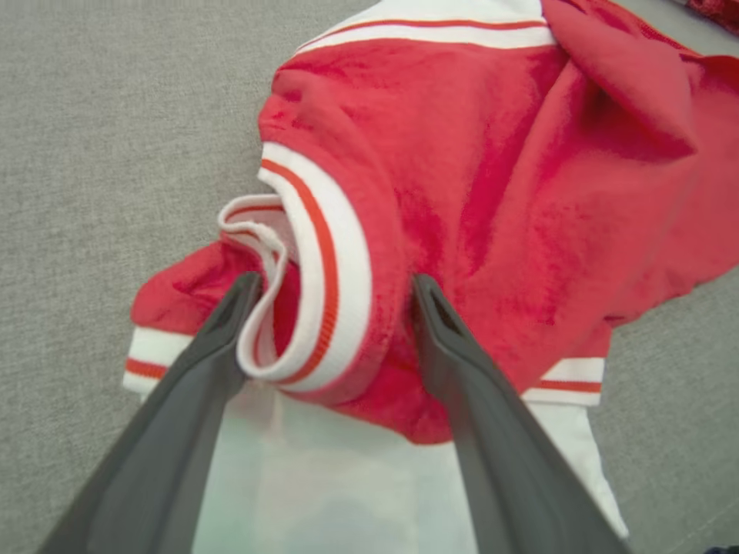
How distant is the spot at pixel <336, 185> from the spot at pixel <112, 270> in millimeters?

88 millimetres

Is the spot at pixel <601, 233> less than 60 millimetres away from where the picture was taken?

No

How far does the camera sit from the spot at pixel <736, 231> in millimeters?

193 millimetres

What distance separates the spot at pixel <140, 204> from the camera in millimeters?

137 millimetres

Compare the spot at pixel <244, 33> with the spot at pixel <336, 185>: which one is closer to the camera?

The spot at pixel <336, 185>

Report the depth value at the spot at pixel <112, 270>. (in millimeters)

123 millimetres

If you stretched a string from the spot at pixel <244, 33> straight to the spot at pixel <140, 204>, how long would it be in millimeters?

137 millimetres

